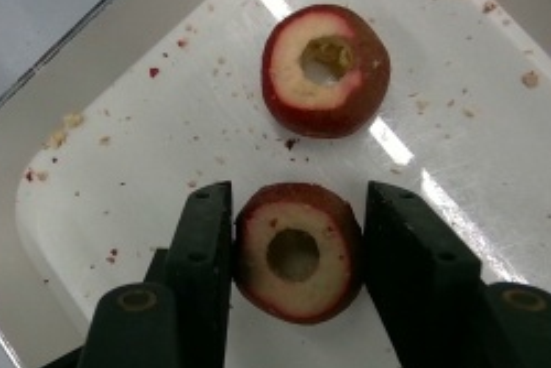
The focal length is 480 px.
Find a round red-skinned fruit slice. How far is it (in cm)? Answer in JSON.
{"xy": [298, 232], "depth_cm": 8.4}
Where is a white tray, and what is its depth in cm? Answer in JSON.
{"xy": [547, 188], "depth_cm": 10.8}
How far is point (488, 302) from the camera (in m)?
0.064
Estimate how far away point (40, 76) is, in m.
0.117
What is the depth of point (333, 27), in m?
0.101
